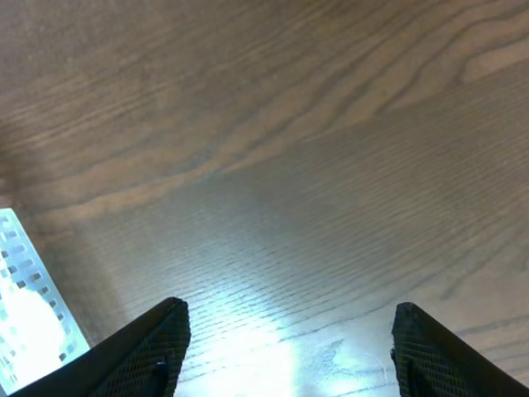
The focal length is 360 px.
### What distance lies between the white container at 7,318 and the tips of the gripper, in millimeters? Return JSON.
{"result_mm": 271}

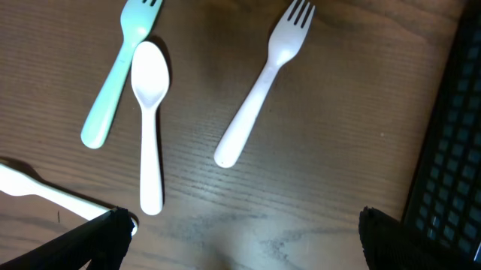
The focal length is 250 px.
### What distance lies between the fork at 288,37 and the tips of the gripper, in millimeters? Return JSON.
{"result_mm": 155}

